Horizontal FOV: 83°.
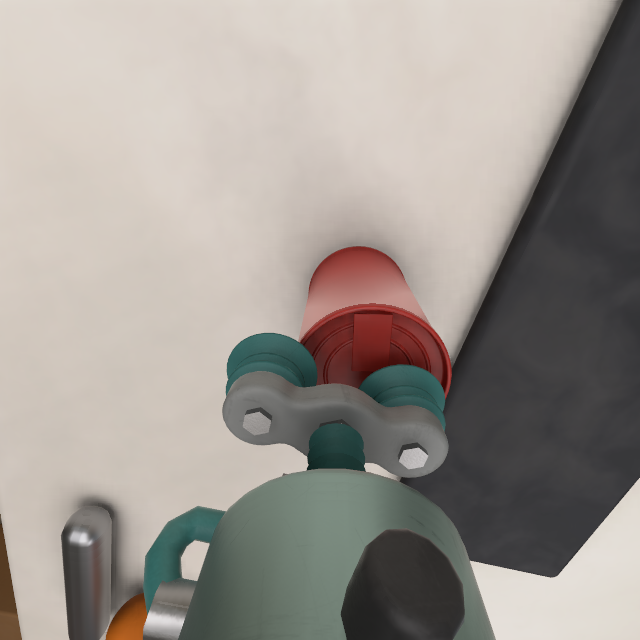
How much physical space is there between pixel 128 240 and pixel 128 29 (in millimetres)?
107

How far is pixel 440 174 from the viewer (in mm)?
199

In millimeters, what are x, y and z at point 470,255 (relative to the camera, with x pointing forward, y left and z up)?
(216, -90, 39)

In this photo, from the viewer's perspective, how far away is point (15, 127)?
0.199 meters

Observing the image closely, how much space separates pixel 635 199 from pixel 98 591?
49.5cm

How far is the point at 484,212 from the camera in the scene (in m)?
0.206

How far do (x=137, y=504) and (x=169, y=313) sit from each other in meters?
0.193

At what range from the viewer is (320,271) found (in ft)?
0.672

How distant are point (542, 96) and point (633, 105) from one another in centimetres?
3.9

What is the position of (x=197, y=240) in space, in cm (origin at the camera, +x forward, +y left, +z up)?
(22.0, 7.5, 4.9)

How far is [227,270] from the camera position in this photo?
0.227 metres

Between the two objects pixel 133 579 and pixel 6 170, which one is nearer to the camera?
pixel 6 170

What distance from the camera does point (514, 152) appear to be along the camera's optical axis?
7.59 inches

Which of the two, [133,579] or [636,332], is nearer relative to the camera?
[636,332]

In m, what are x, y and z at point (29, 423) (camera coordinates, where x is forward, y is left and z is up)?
(0.285, 0.230, -0.082)

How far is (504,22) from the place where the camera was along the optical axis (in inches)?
6.74

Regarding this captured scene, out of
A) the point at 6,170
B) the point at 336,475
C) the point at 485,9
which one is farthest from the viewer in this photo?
the point at 6,170

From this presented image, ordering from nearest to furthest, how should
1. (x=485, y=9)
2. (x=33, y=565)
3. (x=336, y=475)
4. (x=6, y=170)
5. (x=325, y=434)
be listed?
(x=336, y=475)
(x=325, y=434)
(x=485, y=9)
(x=6, y=170)
(x=33, y=565)

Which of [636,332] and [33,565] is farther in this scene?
[33,565]

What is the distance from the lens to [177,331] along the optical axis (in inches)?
9.67

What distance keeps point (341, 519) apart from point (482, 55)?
215 mm

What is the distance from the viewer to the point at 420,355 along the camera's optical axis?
13.6 centimetres

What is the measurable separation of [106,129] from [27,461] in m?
0.278
